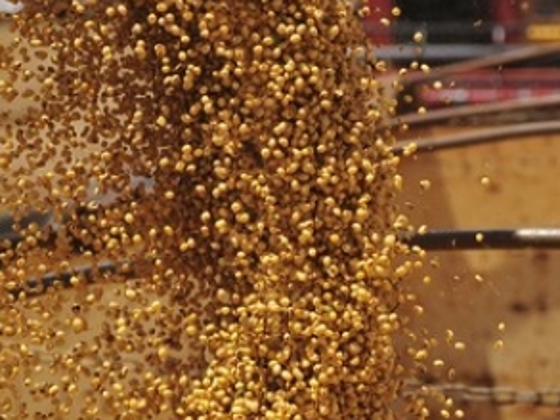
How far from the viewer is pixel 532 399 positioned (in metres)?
3.34

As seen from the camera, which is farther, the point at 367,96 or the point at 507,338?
the point at 507,338

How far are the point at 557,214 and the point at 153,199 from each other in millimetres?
1886

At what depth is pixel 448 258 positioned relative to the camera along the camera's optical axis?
10.3 feet

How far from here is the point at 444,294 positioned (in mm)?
3136

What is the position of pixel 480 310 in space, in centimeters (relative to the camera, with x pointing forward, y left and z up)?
(335, -55, -27)

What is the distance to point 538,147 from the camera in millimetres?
3883

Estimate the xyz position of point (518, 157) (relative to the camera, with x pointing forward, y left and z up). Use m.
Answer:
(3.91, -0.77, 0.17)

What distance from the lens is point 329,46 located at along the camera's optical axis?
2317 mm

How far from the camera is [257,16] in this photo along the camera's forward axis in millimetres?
2275

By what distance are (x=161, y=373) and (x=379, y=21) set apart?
84 cm

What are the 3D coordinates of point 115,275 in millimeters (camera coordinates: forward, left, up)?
(2462, 330, -132)

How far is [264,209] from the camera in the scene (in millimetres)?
2287

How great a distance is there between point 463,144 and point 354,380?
1.17 metres

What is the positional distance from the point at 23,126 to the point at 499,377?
1.61 m

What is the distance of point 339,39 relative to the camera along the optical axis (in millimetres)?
2354

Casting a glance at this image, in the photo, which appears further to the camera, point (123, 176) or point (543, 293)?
point (543, 293)

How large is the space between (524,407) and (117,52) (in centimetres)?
164

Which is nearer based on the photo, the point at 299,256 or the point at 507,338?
the point at 299,256

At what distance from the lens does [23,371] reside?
2.46 m

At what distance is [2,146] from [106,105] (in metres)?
0.23
